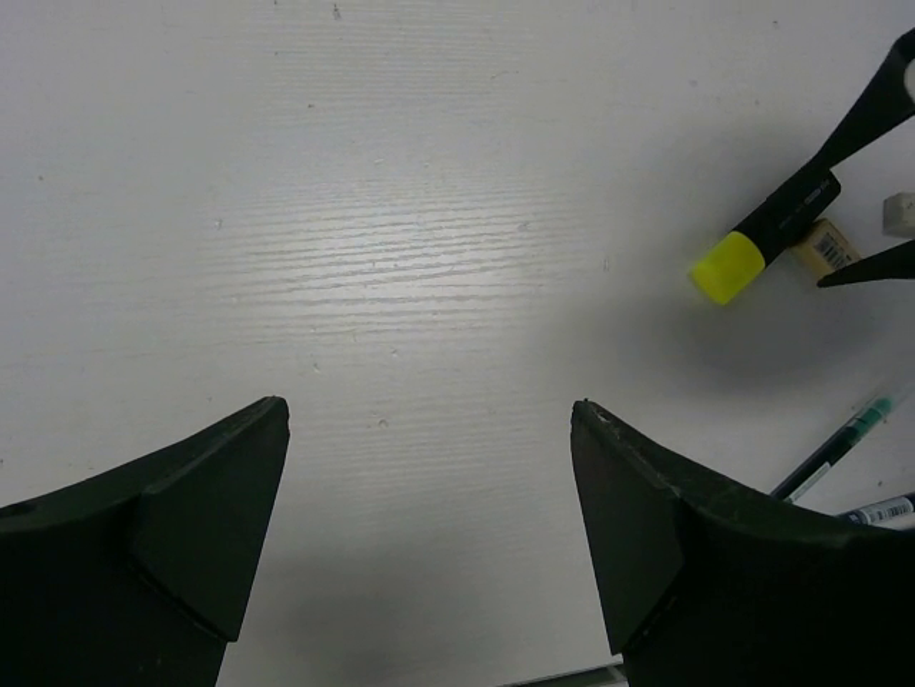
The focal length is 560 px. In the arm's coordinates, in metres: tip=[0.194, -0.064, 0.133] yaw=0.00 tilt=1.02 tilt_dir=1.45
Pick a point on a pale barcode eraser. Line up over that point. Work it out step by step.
Pale barcode eraser: at (824, 251)
Spot straight below the gripper: (387, 413)
Gap right in the image: about 0.236 m
Gap up in the image: about 0.088 m
Image right, in the arm's axes = (cos(yaw), sin(yaw)) = (cos(0.00), sin(0.00)) = (1.000, 0.000)
Image up, in the arm's axes = (-sin(yaw), cos(yaw)) = (0.000, 1.000)
Move = gap right * image right + gap up * image up = 0.236 * (1.000, 0.000) + 0.088 * (0.000, 1.000) = (0.236, 0.088) m
Target = tip + move = (0.194, -0.064) + (0.236, 0.088) = (0.430, 0.024) m
Length of the move = sqrt(0.236^2 + 0.088^2) = 0.252 m
Lined up before the move (within 0.02 m)? 0.252 >= 0.02, so no
